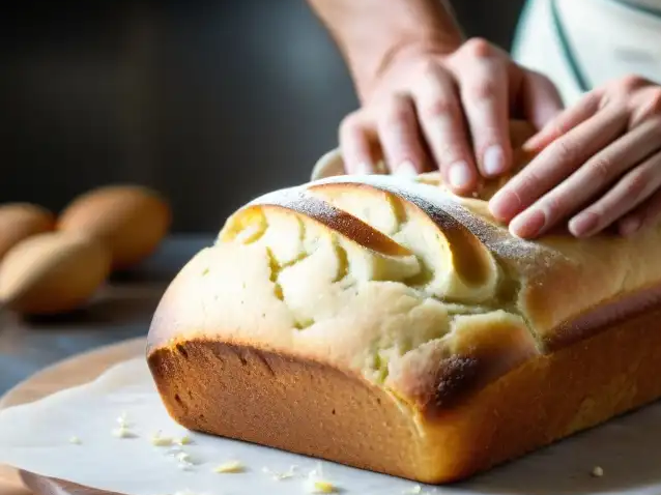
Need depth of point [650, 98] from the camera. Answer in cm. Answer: About 79.9cm.
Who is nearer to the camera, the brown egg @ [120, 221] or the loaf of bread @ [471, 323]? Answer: Pretty sure it's the loaf of bread.
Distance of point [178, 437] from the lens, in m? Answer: About 0.749m.
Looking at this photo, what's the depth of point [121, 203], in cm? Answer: I'd estimate 98.0cm.
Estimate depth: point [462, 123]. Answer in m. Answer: 0.838m from the camera.
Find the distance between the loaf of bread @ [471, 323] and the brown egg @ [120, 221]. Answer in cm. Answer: approx 30.6cm
